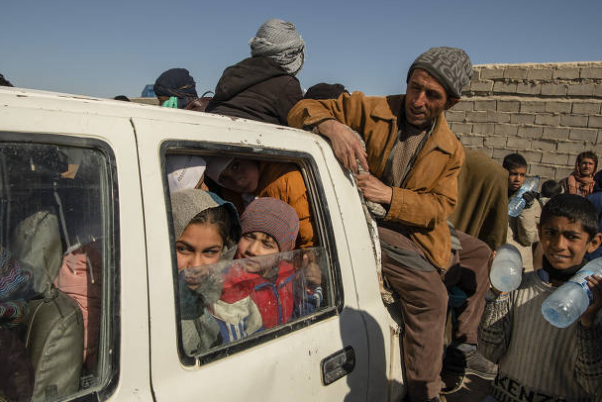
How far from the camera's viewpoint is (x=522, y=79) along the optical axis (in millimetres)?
8224

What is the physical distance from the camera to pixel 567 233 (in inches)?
79.5

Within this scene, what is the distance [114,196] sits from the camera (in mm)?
1078

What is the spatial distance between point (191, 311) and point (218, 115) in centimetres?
66

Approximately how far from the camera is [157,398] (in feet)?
3.54

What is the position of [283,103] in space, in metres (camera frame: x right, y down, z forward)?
(-0.10, -0.59, 2.56)

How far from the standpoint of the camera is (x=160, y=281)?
1.12 metres

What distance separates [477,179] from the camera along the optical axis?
4.20 metres

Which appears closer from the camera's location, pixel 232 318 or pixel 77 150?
pixel 77 150

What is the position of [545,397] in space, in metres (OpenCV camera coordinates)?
(1.07, 0.86, 1.93)

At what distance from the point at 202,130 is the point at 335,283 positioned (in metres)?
0.77

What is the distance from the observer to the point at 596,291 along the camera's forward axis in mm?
1719

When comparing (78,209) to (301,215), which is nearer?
(78,209)

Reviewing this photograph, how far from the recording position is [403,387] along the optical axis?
201cm

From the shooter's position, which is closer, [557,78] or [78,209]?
[78,209]

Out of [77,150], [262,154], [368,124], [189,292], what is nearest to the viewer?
[77,150]

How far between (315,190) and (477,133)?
8.14 meters

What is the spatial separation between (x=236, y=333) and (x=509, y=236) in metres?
8.24

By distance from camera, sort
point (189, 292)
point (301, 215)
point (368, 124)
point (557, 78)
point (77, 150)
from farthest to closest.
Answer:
point (557, 78)
point (368, 124)
point (301, 215)
point (189, 292)
point (77, 150)

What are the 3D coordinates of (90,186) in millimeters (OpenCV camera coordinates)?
(-522, -37, 1071)

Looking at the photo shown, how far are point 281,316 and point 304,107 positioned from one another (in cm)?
115

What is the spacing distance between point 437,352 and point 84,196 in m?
1.65

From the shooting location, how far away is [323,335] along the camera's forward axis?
1.53 metres
